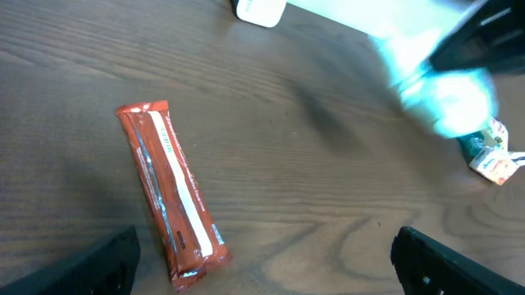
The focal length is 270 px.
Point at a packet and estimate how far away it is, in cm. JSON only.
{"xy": [198, 253], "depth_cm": 21.0}
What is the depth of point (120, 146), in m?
0.245
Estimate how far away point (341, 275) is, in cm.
28.0
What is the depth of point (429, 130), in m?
0.589
